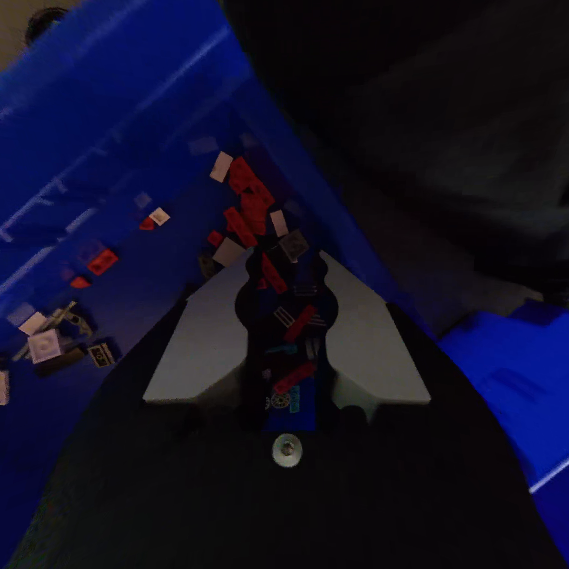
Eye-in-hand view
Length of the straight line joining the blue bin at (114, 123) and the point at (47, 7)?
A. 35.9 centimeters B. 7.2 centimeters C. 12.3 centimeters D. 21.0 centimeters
C.
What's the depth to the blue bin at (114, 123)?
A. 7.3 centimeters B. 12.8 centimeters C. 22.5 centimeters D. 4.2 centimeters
A.
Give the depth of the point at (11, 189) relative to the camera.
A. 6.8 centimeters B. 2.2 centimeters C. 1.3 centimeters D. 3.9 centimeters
A.
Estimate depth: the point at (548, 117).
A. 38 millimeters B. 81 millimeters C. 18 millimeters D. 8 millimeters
B.
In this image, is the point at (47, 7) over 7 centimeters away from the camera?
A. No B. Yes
B.
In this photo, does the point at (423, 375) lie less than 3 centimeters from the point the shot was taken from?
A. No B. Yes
A.
